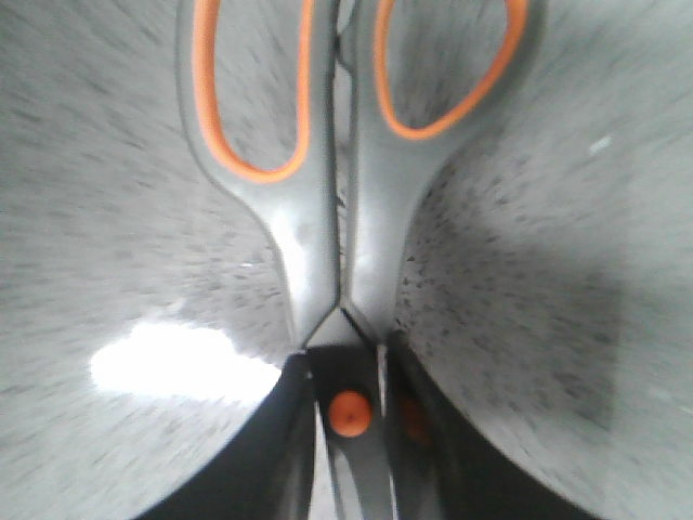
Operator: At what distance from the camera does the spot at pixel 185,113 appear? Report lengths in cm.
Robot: 10.2 cm
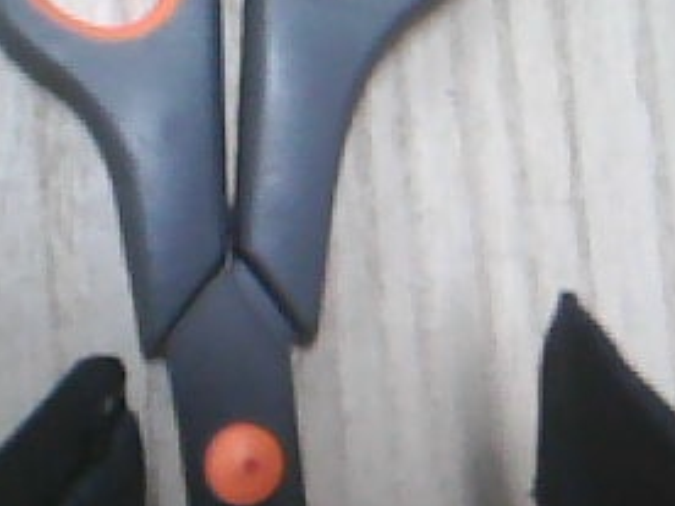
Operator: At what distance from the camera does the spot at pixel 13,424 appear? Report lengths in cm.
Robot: 15.1 cm
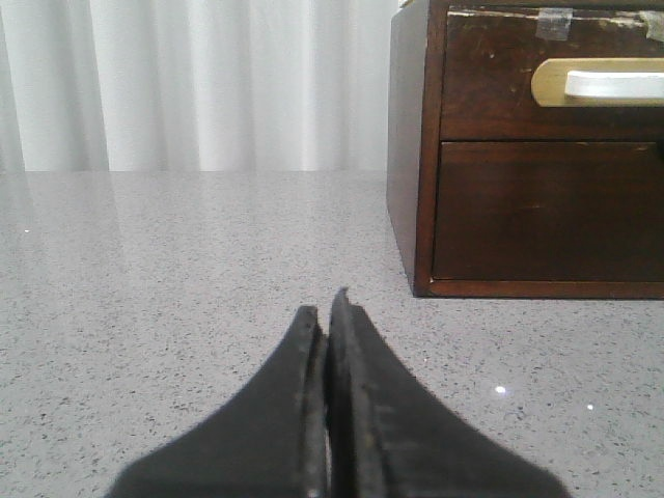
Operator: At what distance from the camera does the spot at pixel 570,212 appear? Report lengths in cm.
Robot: 34.8 cm
